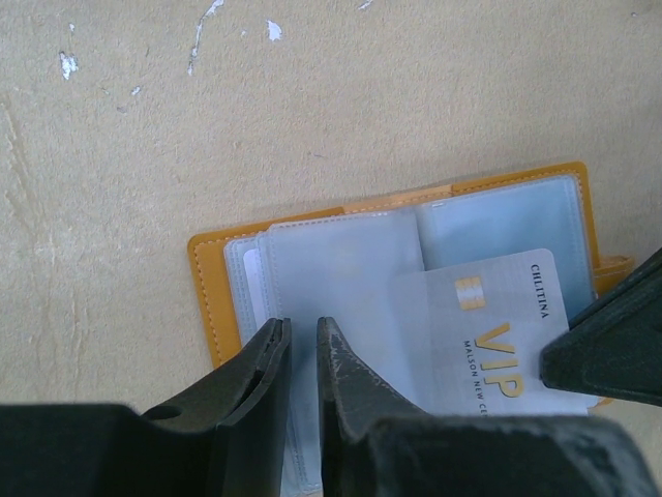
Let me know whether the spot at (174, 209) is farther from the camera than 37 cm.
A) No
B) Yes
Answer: A)
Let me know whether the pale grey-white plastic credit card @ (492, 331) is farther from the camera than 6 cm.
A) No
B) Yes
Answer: B)
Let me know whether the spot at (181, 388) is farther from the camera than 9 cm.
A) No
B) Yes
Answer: B)
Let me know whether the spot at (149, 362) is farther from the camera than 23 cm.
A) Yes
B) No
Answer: B)
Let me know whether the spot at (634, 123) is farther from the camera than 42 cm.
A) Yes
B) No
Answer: B)
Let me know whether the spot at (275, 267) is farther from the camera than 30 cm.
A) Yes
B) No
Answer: B)
